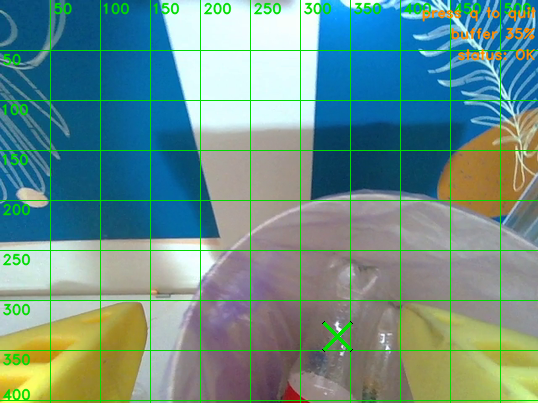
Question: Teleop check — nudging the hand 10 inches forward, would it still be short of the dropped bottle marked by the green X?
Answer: No.

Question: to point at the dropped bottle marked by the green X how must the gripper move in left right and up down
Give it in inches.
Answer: 2 to the right / 7 down

